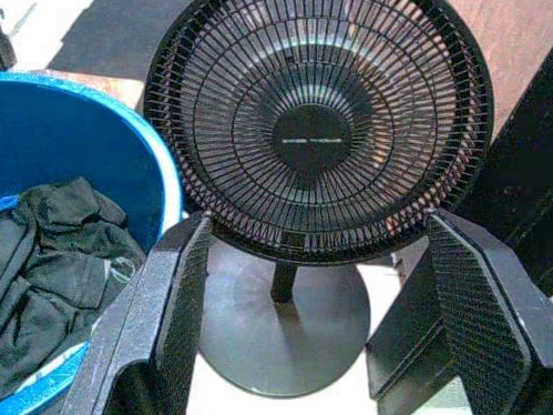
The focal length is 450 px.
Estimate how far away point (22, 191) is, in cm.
46.7
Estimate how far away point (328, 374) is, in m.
0.743
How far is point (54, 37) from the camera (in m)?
1.272
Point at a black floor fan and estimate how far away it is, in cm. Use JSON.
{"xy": [319, 99], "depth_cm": 43.4}
